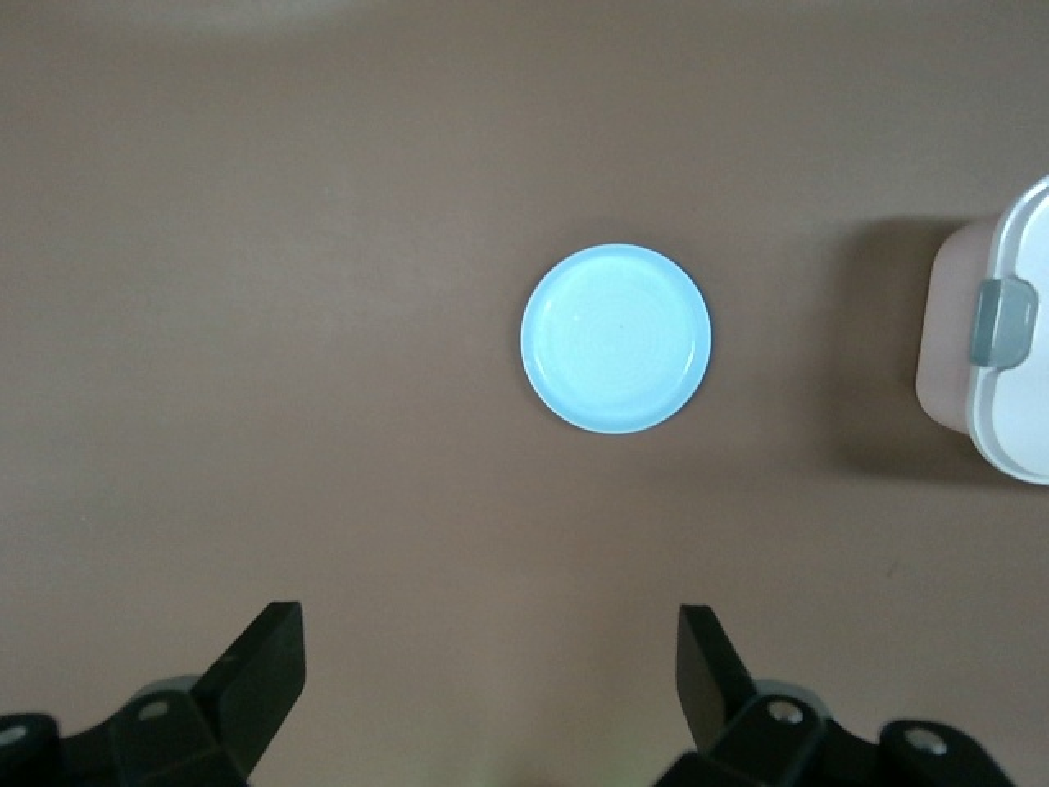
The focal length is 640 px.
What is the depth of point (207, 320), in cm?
67.0
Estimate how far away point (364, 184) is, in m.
0.64
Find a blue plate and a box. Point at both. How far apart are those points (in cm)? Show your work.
Blue plate: at (617, 338), depth ~ 63.5 cm
Box: at (1003, 351), depth ~ 46.6 cm
Offset across the image ~ 26.5 cm
Depth offset = 63.5 - 46.6 = 16.9 cm
Total distance = sqrt(offset across the image**2 + depth offset**2) = sqrt(26.5**2 + 16.9**2) = 31.4 cm
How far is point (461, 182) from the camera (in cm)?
63.3
